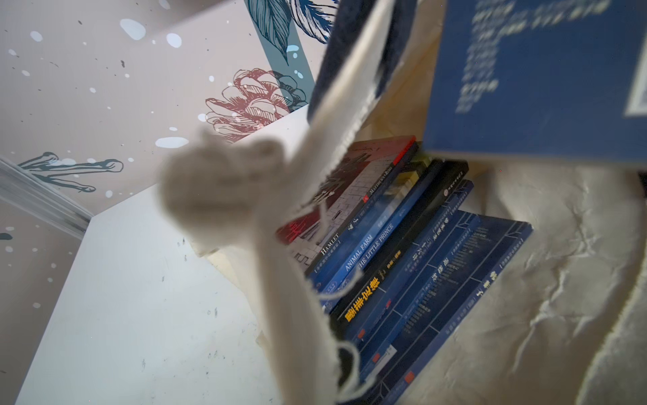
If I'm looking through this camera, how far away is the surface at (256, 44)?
491 mm

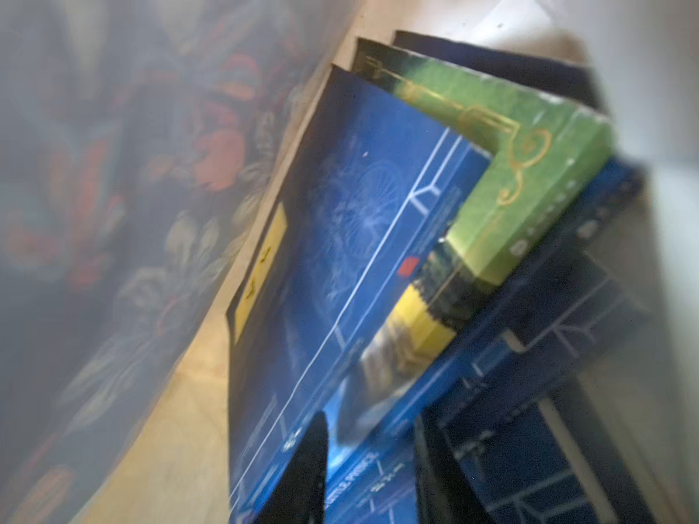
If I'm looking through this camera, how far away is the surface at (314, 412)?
107 mm

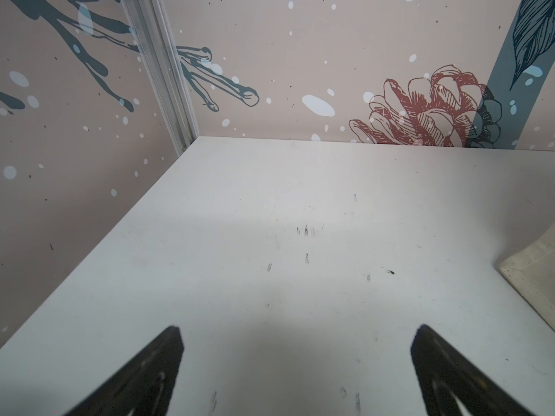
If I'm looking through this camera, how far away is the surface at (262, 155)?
410 mm

